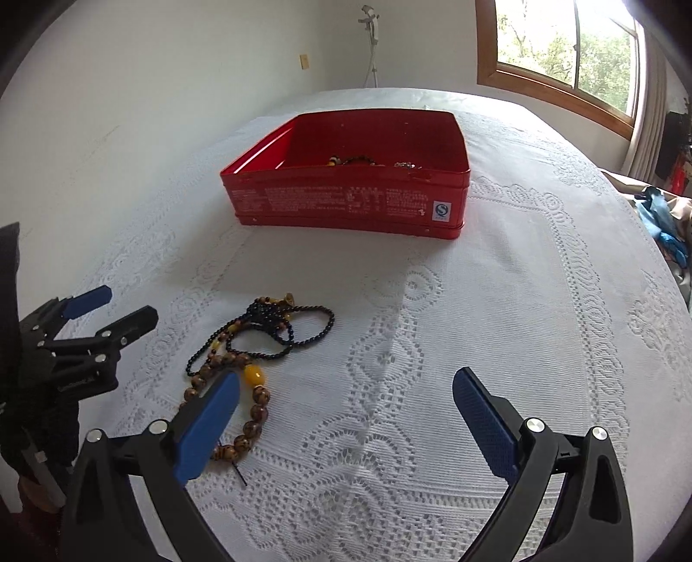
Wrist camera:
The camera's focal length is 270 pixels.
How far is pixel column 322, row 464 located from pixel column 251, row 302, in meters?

about 0.137 meters

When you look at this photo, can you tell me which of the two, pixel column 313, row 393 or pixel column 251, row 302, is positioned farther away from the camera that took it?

pixel column 251, row 302

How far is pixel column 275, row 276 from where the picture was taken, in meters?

about 0.223 meters

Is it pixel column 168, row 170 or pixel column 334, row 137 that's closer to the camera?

pixel column 334, row 137

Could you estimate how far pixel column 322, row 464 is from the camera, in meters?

about 0.127 meters

